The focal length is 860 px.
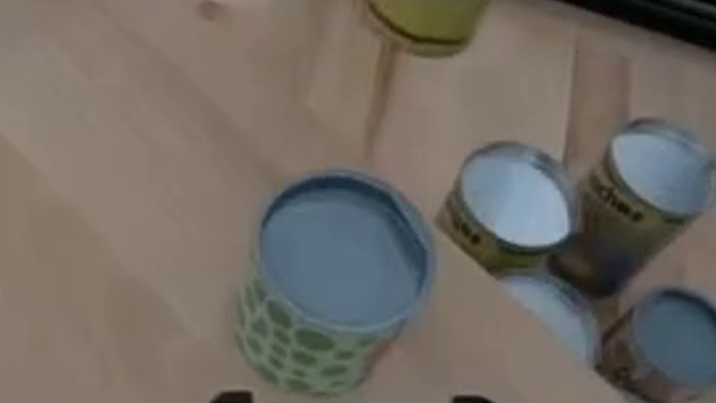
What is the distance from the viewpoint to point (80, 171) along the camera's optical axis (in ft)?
1.160

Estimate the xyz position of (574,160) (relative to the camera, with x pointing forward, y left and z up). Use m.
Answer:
(0.628, -0.151, 0.027)

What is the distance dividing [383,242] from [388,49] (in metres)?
0.362

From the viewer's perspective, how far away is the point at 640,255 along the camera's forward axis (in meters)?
0.524

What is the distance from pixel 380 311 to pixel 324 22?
0.395m

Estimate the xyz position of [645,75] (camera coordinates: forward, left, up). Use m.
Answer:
(0.699, -0.221, 0.096)

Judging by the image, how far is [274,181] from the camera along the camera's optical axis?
37.4cm

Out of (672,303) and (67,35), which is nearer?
(67,35)

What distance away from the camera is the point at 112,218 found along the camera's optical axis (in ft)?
1.127

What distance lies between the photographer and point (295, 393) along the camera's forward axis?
319 millimetres

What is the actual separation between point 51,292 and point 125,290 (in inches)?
1.10

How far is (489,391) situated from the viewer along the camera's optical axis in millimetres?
340

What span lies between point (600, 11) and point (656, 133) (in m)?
0.240

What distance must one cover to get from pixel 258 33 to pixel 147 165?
0.916 ft

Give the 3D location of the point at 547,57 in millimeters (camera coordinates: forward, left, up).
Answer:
(682, -142, 108)

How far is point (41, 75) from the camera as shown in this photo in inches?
14.82

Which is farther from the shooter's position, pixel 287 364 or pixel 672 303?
pixel 672 303

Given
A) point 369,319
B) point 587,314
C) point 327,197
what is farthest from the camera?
point 587,314

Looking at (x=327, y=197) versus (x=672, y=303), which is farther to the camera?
(x=672, y=303)

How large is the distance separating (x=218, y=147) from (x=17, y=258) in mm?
100

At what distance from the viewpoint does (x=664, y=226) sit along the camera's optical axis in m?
0.496

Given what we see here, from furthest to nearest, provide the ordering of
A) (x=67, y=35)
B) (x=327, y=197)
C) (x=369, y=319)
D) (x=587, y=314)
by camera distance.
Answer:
(x=587, y=314) > (x=67, y=35) > (x=327, y=197) > (x=369, y=319)

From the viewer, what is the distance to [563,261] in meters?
0.555
